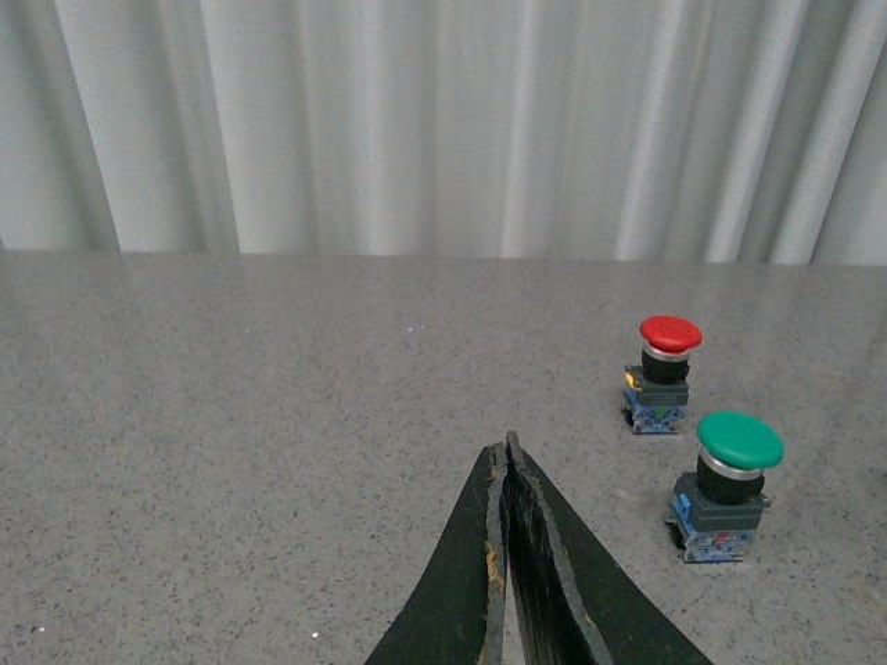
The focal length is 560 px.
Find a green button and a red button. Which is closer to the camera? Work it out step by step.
Green button: at (743, 442), depth: about 26.2 cm
Red button: at (670, 333), depth: about 35.1 cm
Depths: 26.2 < 35.1
Closer: green button
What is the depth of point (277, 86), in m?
0.603
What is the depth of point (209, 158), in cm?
64.7
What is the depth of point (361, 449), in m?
0.367
